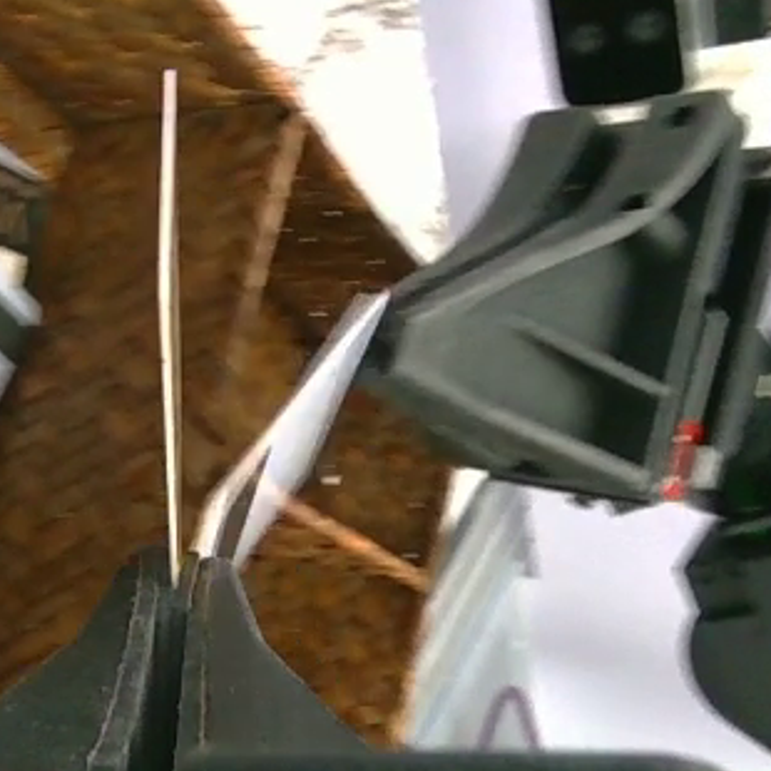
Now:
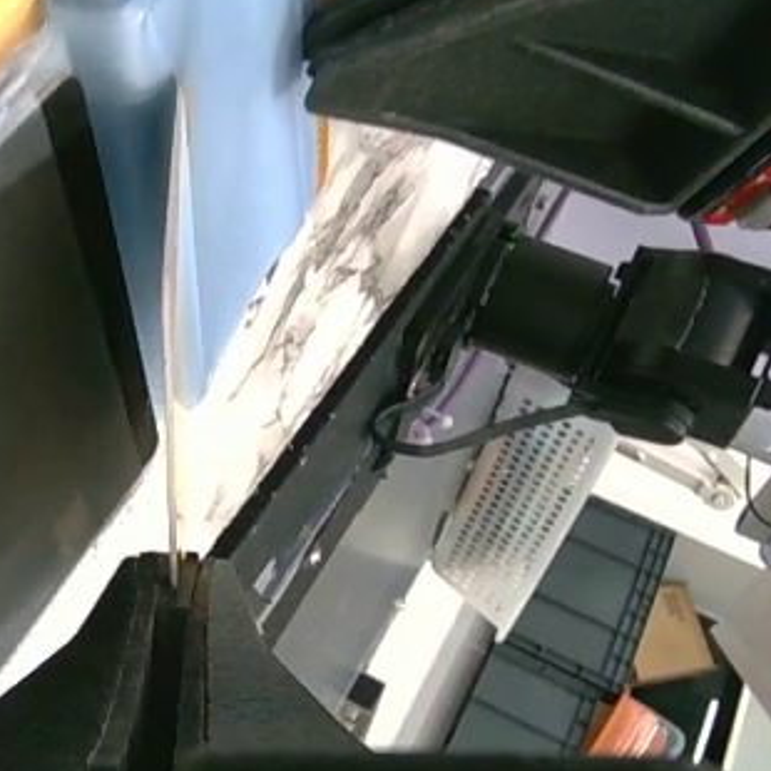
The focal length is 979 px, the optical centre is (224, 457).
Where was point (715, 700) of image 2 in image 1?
out of view
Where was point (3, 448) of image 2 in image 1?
out of view
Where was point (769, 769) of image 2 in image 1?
out of view
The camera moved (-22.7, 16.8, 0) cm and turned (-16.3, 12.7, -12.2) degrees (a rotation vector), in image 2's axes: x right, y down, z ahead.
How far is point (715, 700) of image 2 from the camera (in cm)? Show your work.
Match in image 1: out of view, so can't triangulate
Estimated depth ≈ 277.5 cm
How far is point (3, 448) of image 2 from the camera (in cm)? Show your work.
Match in image 1: out of view, so can't triangulate
Estimated depth ≈ 13.6 cm
